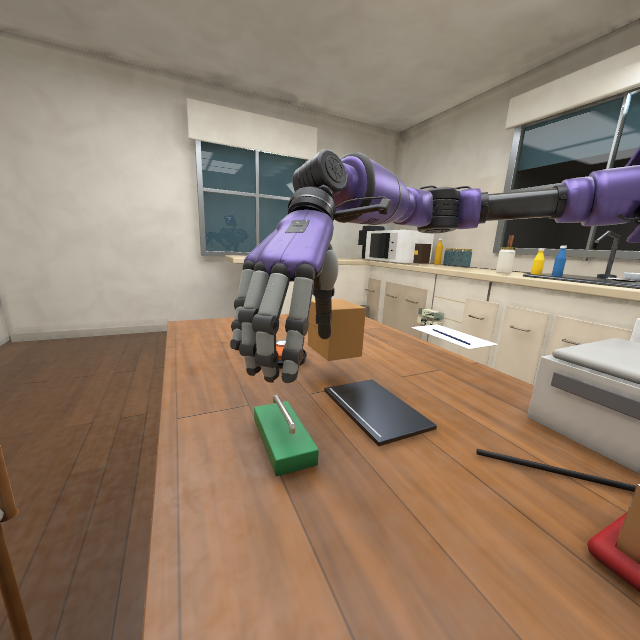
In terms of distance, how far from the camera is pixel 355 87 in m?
3.21

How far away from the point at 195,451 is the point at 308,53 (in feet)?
11.19

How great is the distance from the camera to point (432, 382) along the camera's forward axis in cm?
79.2

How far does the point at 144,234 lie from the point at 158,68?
165.7cm

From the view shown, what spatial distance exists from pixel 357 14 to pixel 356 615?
319.7 centimetres

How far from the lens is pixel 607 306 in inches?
68.53

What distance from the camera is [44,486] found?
51.59 inches

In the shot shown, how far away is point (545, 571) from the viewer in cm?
33.1

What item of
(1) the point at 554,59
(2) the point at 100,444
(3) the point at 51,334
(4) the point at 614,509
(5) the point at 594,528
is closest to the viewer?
(5) the point at 594,528

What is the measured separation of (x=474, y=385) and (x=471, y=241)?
304.2 centimetres

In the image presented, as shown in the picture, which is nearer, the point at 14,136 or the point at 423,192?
the point at 423,192

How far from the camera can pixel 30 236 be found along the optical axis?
2.94m

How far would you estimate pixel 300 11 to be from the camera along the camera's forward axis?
2.20 metres

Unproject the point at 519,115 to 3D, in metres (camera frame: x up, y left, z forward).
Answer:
(1.849, -1.803, 2.692)

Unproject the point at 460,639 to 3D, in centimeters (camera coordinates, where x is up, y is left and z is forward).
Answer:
(-28.9, -12.7, 27.0)

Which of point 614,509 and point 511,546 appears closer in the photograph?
point 511,546

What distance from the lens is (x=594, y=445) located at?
538 millimetres

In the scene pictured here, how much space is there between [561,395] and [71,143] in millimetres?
4160

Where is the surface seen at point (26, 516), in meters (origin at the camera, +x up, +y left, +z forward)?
(-0.771, 1.152, 1.168)

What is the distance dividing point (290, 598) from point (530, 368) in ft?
7.89

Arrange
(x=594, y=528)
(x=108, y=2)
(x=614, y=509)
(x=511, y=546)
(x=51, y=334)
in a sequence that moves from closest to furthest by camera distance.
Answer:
(x=511, y=546), (x=594, y=528), (x=614, y=509), (x=108, y=2), (x=51, y=334)

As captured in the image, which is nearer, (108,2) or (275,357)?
(275,357)

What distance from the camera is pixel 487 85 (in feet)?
10.05
